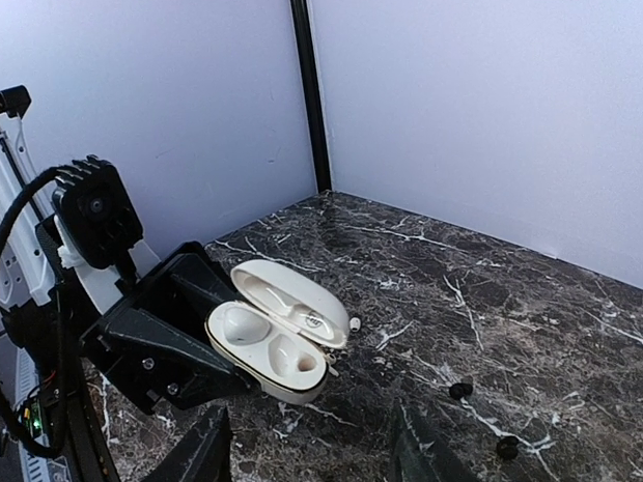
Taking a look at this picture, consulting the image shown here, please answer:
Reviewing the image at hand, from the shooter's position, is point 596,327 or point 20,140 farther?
point 596,327

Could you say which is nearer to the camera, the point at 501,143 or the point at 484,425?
the point at 484,425

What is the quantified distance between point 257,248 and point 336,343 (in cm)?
59.7

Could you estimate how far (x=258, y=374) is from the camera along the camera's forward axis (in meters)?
0.13

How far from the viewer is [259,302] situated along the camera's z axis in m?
0.14

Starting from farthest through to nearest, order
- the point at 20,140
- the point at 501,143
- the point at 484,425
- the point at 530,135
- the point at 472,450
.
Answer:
the point at 501,143 → the point at 530,135 → the point at 484,425 → the point at 472,450 → the point at 20,140

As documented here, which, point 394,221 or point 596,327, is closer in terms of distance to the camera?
point 596,327

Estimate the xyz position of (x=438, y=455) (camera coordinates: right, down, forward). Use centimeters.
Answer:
(2.6, 4.7, 6.5)

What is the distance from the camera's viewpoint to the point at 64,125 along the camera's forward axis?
528 mm

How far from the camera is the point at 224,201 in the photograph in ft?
2.71

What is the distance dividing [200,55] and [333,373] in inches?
26.83

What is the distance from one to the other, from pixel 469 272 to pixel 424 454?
53.5 cm

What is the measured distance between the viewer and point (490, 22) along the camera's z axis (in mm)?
492

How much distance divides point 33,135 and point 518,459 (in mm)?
866

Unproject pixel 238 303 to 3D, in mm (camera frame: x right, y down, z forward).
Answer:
(-34, 25, 140)

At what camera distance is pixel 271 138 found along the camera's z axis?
0.86 m

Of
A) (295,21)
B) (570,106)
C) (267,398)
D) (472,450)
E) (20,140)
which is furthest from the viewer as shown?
(295,21)

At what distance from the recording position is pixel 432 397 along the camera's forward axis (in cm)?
35.5

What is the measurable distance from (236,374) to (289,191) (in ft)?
2.77

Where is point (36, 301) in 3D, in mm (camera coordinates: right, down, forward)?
(-257, 55, 247)

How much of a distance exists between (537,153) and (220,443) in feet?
2.12

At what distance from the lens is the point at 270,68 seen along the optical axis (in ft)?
2.63

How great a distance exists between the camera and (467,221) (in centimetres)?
71.0
